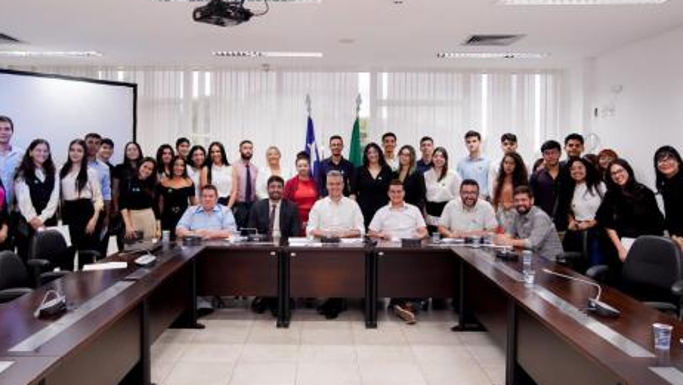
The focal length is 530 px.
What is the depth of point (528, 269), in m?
3.548
